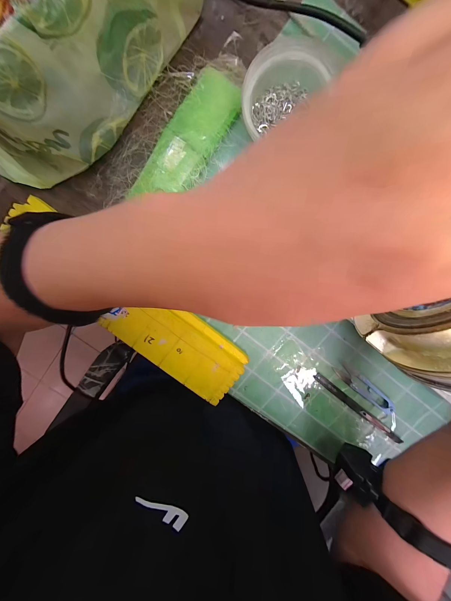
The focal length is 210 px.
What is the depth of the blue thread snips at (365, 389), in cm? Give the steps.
Edge pixels: (340, 369), (394, 412)
Real size parallel to the image plane ≈ 9.8 cm
Size in pixels = √((394 - 340)² + (412 - 369)²) = 69 px
Distance from the camera = focal length × real size / size in pixels = 210 × 9.8 / 69 = 29.8 cm
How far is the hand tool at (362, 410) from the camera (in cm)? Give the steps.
Edge pixels: (314, 375), (401, 443)
Real size parallel to the image plane ≈ 16.2 cm
Size in pixels = √((401 - 314)² + (443 - 375)²) = 110 px
Distance from the camera = focal length × real size / size in pixels = 210 × 16.2 / 110 = 30.9 cm
